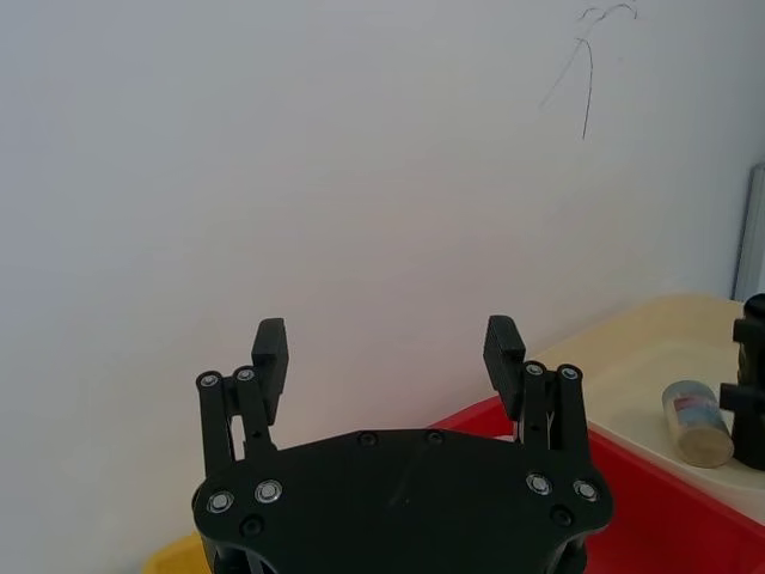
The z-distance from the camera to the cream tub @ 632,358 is 650 millimeters.
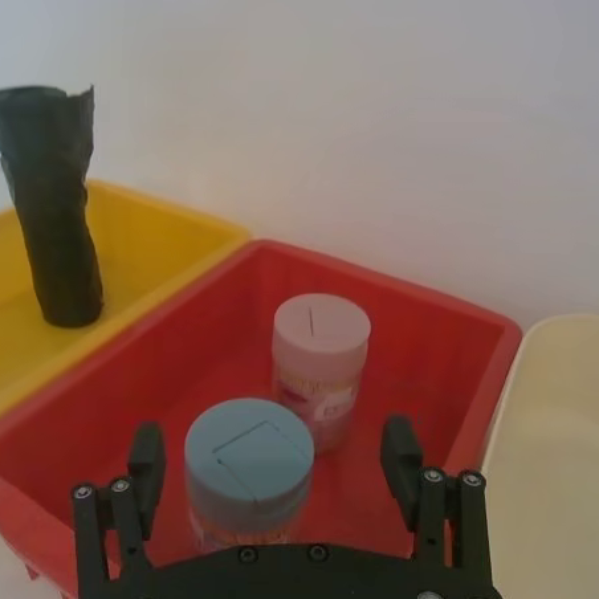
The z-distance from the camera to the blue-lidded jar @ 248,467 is 178 millimeters.
